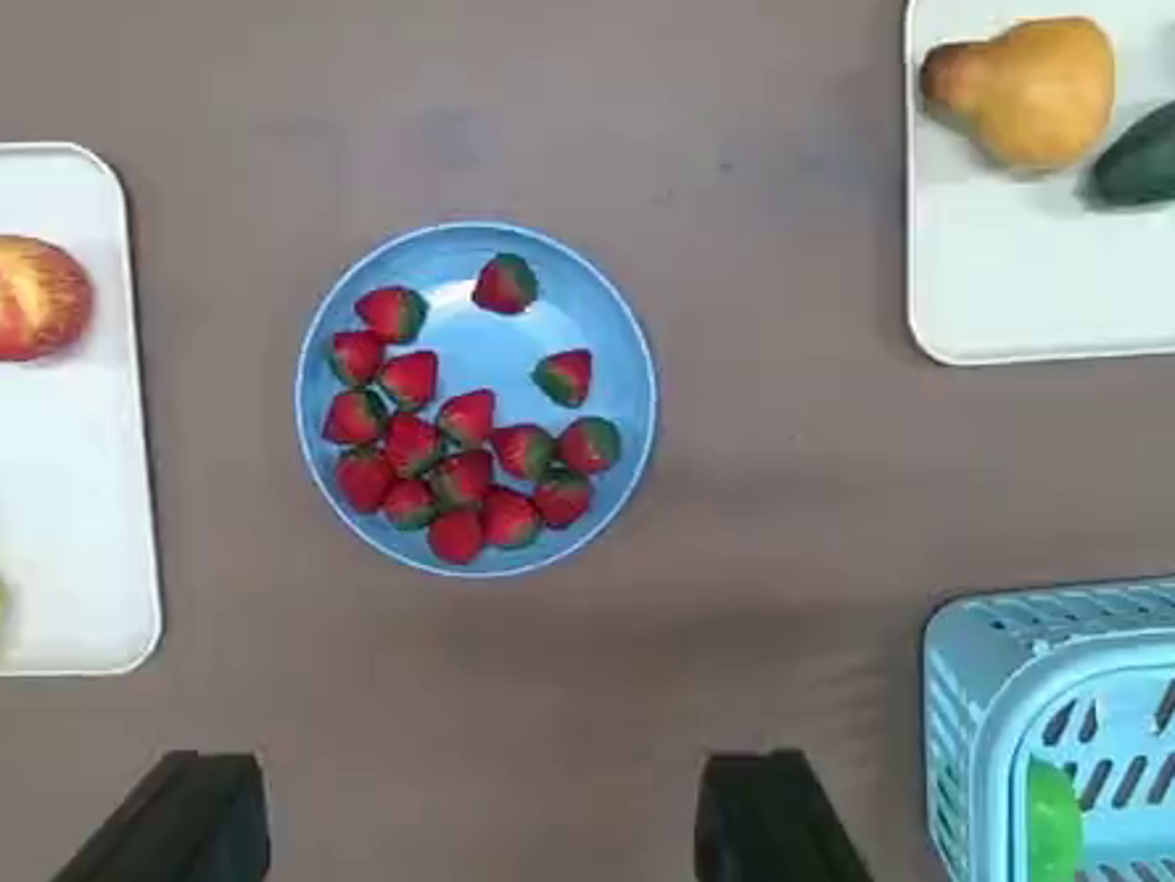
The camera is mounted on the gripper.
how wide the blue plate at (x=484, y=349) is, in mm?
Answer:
199 mm
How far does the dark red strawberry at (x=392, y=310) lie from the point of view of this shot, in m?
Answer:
0.548 m
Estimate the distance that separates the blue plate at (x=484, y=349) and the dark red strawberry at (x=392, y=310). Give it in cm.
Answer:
5.8 cm
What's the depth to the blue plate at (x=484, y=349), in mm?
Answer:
576 mm
